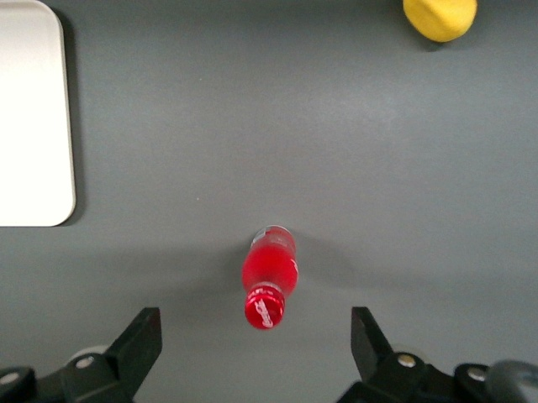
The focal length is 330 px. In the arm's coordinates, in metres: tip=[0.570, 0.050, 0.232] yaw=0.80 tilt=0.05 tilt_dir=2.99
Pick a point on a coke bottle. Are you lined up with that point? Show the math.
Coke bottle: pixel (269, 278)
Spot straight below the gripper: (267, 244)
Offset right in the picture ≈ 0.004 m
Offset up in the picture ≈ -0.014 m
Picture right, in the arm's axes = (cos(yaw), sin(yaw)) = (cos(0.80), sin(0.80)) = (0.697, 0.717)
Picture up, in the arm's axes = (-sin(yaw), cos(yaw)) = (-0.717, 0.697)
Move = offset right * picture right + offset up * picture up = 0.004 * (0.697, 0.717) + (-0.014) * (-0.717, 0.697) = (0.013, -0.007) m
Target = tip + move = (0.570, 0.050) + (0.013, -0.007) = (0.583, 0.043) m
Length of the move = sqrt(0.013^2 + (-0.007)^2) = 0.015 m
Lined up (within 0.02 m)? 0.015 < 0.02, so yes
